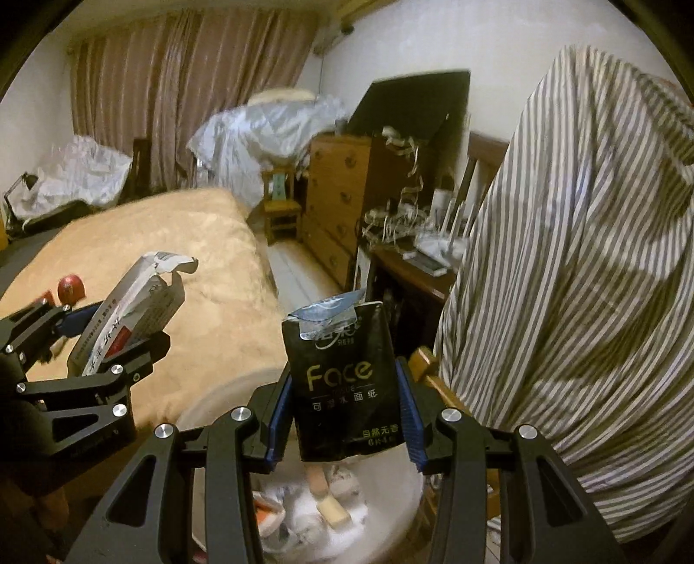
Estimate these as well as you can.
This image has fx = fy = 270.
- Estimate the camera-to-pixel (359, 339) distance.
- 106 mm from the camera.
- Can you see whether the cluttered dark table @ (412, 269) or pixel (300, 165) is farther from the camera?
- Pixel (300, 165) sits farther back.
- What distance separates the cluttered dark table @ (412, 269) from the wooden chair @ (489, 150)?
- My estimate is 603 mm.
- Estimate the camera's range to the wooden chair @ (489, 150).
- Maybe 833 mm.
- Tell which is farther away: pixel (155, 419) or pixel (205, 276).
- Pixel (205, 276), I'd say.
